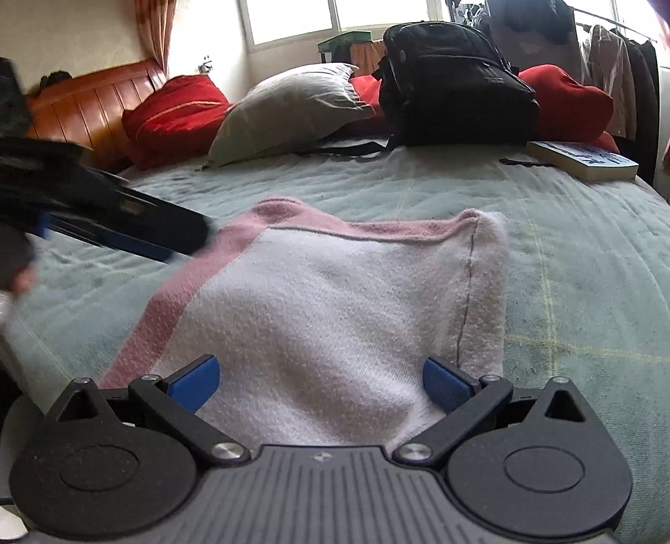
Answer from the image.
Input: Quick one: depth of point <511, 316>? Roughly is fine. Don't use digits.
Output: twenty centimetres
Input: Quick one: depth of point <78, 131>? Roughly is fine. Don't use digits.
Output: ninety-six centimetres
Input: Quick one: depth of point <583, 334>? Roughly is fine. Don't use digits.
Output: eighteen centimetres
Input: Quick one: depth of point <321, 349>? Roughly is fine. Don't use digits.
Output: fifteen centimetres
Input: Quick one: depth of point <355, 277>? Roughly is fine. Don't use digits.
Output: nineteen centimetres
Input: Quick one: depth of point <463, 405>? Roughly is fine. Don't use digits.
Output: seven centimetres
